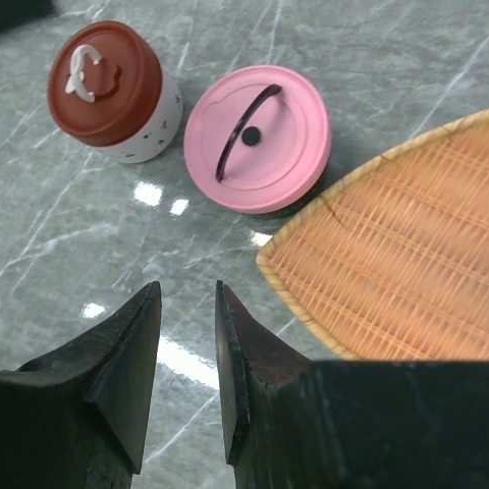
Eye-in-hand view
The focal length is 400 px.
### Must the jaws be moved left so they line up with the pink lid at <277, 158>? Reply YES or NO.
NO.

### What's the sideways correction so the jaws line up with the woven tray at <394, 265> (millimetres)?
Right: 173 millimetres.

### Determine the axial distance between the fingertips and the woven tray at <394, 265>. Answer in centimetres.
12.6 centimetres.

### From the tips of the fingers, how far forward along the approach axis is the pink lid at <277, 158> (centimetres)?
17.6 centimetres.

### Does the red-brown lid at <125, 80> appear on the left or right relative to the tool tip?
Left.

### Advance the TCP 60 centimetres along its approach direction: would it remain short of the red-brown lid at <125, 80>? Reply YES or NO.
NO.

